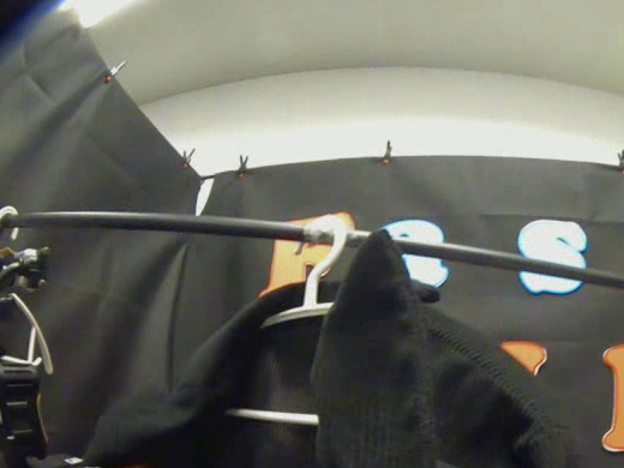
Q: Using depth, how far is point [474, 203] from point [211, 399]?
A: 103.8 centimeters
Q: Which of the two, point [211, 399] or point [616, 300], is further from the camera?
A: Point [616, 300]
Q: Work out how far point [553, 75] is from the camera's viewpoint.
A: 204.5 centimeters
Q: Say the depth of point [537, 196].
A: 105.5 centimeters
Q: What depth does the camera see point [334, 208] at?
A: 128.8 centimeters
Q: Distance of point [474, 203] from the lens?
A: 111.9 centimeters
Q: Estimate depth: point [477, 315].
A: 93.0 centimeters
